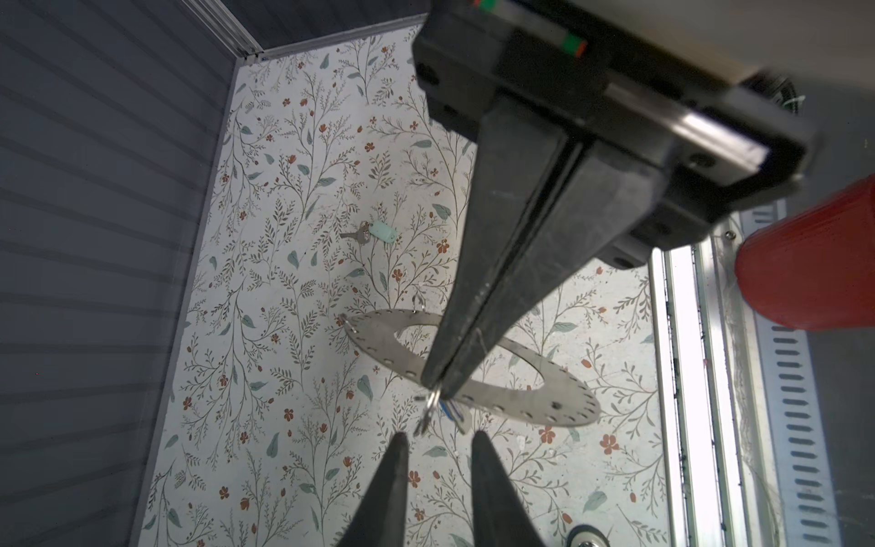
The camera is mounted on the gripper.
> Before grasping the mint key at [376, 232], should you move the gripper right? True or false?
False
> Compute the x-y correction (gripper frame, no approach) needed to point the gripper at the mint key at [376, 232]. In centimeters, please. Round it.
The gripper should go 9 cm left and 7 cm down.
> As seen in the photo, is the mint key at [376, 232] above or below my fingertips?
The mint key at [376, 232] appears above the fingertips in the photo.
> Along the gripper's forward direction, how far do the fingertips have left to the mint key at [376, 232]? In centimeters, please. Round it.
I'd say 38 cm.
